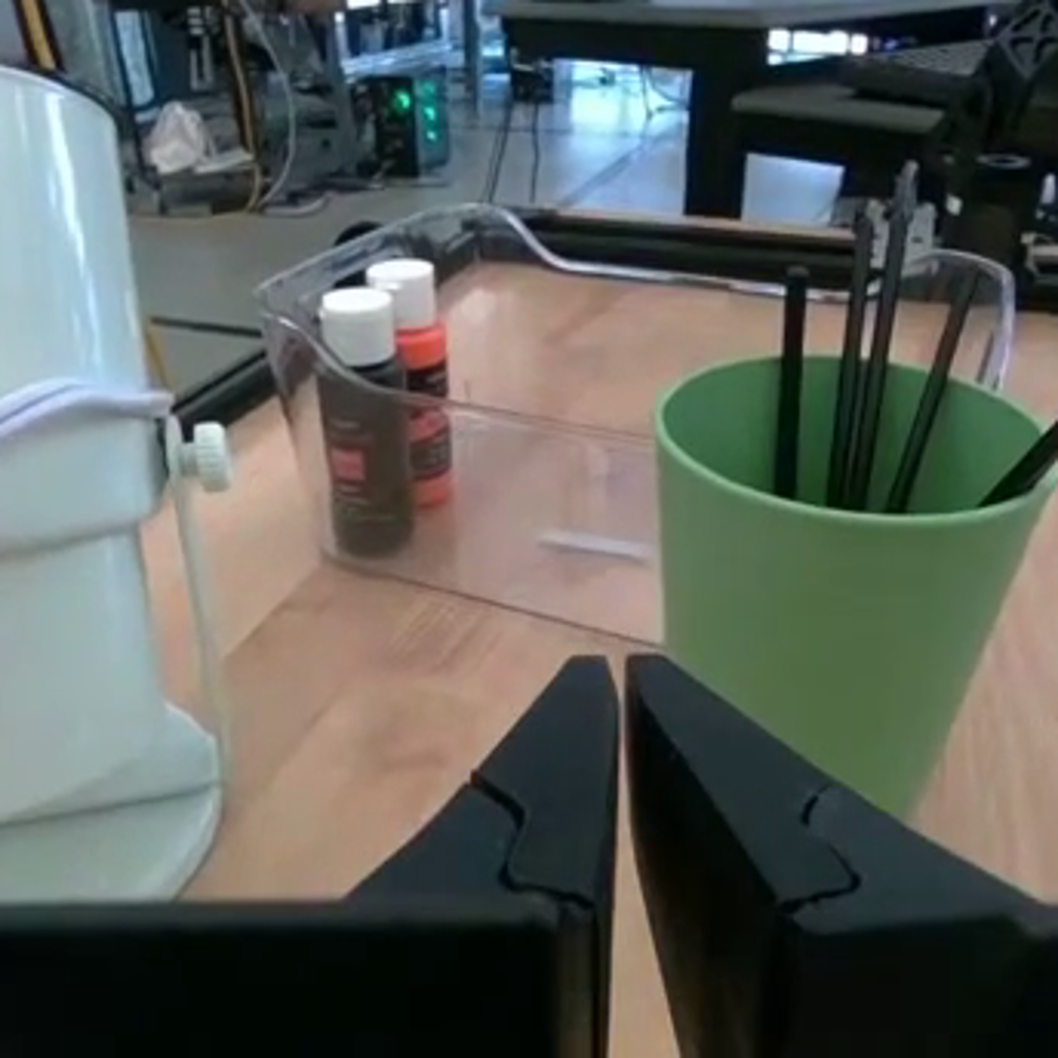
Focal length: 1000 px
Question: A mislabeled point sits on the bottle at (367, 447) although it was supposed to mark the green cup. Is the mistake an offset to the left or right?
Answer: left

Question: If the green cup drifted to the right in the image and the bottle at (367, 447) didn't move, would the two get closer horizontally?
Answer: no

Question: Suppose a radar at the camera lens pinged once. Would the echo off the bottle at (367, 447) arrive before the echo off the green cup?
Answer: no

